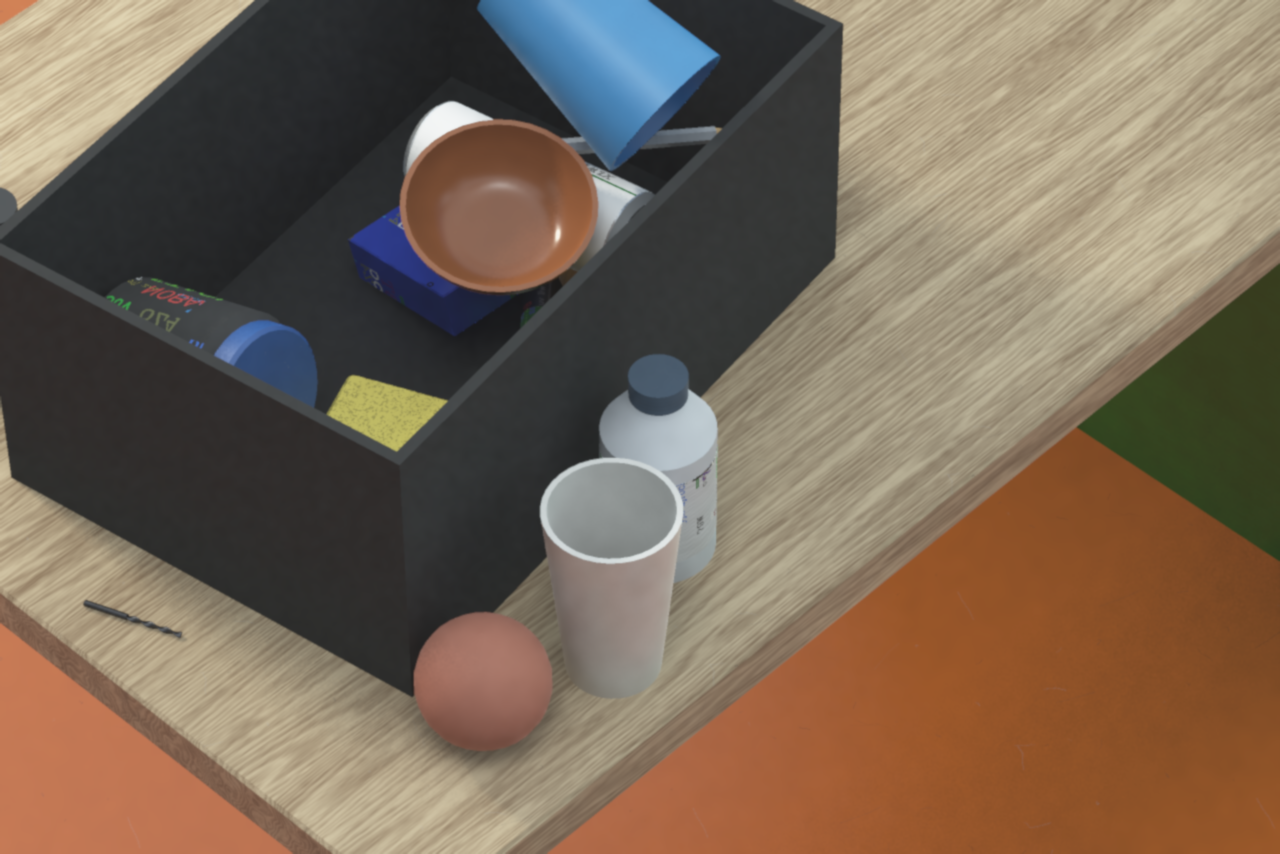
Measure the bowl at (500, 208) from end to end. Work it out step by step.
Physical size: about 9.7 cm
Opposite edges: (433, 141), (564, 272)
Apparent size = sqrt((564 - 433)^2 + (272 - 141)^2) = 185 px
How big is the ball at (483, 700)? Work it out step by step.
Physical size: about 6.7 cm
Opposite edges: (483, 612), (483, 750)
Apparent size = 750 - 612 = 138 px
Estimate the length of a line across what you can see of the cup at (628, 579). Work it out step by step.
Physical size: about 6.1 cm
Opposite edges: (549, 569), (672, 586)
Apparent size = sqrt((672 - 549)^2 + (586 - 569)^2) = 124 px
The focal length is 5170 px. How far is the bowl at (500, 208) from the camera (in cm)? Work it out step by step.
Depth = focal length * physical size / apparent size = 5170 * 9.7 / 185 = 271.1 cm
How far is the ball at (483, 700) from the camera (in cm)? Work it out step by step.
Depth = focal length * physical size / apparent size = 5170 * 6.7 / 138 = 251.0 cm
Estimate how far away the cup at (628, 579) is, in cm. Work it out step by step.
Depth = focal length * physical size / apparent size = 5170 * 6.1 / 124 = 254.3 cm
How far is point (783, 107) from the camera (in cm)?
264.7
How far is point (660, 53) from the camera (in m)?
2.609
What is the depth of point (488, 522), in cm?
256.3
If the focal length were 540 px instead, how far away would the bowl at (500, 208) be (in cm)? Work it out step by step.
Depth = focal length * physical size / apparent size = 540 * 9.7 / 185 = 28.3 cm
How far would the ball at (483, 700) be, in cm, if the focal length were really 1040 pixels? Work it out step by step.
Depth = focal length * physical size / apparent size = 1040 * 6.7 / 138 = 50.5 cm
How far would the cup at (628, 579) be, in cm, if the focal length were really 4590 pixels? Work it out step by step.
Depth = focal length * physical size / apparent size = 4590 * 6.1 / 124 = 225.8 cm
